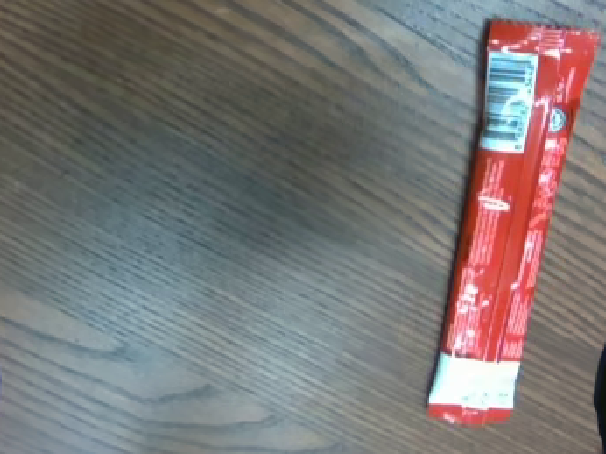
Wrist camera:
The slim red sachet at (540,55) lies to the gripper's right.
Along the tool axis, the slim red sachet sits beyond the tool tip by 11.3 cm.
